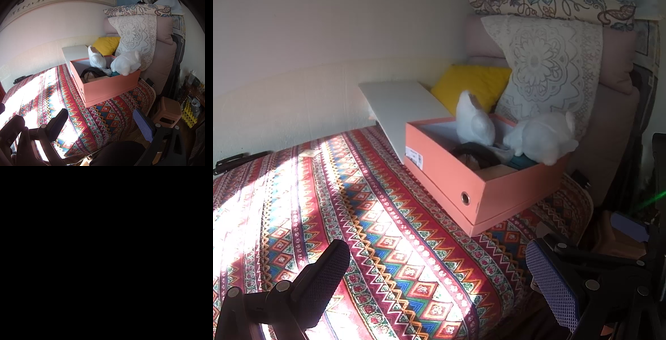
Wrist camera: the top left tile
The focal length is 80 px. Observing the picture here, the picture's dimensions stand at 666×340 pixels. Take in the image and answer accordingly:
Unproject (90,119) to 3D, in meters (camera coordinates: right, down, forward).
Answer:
(-0.041, 0.131, 0.293)

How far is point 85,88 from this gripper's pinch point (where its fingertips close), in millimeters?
173

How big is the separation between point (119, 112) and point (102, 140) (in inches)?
5.54

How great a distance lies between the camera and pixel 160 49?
1.385 feet

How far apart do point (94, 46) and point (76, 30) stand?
31.9 cm

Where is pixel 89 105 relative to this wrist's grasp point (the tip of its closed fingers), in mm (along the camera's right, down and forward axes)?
(-49, 46, 211)

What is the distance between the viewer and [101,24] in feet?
2.794

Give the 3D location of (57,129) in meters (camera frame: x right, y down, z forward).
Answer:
(-0.049, 0.049, 0.070)

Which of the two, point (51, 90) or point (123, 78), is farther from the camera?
point (51, 90)

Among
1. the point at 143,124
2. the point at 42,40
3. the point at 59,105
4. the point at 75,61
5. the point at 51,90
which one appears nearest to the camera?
the point at 143,124

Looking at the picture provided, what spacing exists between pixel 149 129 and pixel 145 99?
0.347 metres

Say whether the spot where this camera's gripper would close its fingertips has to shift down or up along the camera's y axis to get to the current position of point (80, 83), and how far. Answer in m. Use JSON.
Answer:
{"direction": "up", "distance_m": 0.048}

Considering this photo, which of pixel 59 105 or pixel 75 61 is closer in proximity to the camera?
pixel 59 105

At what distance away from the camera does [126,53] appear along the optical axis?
32.6 centimetres

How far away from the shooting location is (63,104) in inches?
13.46

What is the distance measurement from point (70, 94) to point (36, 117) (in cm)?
22.5

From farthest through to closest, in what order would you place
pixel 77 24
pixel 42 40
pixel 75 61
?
pixel 77 24
pixel 42 40
pixel 75 61

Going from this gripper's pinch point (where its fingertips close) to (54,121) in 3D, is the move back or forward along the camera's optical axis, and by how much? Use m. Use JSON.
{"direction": "back", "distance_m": 0.057}

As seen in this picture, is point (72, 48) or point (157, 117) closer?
point (157, 117)

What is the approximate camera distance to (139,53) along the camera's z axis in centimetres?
29.3

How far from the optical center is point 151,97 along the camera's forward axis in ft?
1.188

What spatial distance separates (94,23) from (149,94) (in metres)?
1.066

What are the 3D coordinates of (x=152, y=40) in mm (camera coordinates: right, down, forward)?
(399, -354, 429)

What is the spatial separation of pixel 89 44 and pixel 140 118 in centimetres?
109.7

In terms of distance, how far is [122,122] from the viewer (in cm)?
30.4

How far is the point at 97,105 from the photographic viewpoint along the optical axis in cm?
35.1

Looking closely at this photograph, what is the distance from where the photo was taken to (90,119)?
0.293 meters
